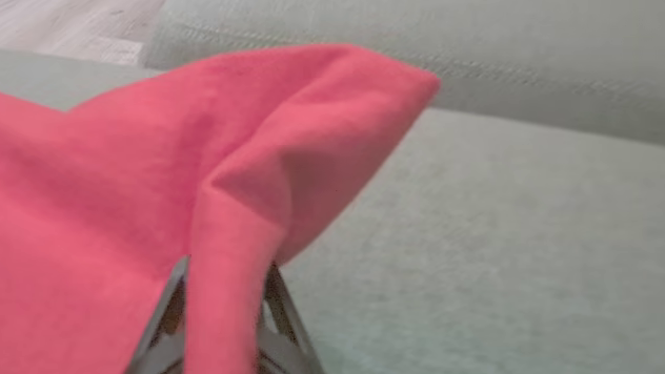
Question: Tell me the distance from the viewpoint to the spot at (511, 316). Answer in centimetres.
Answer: 17.6 cm

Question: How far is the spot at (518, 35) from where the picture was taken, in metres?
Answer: 0.452 m

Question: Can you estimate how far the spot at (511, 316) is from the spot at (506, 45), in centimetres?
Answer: 31.7 cm

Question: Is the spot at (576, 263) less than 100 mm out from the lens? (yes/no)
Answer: No

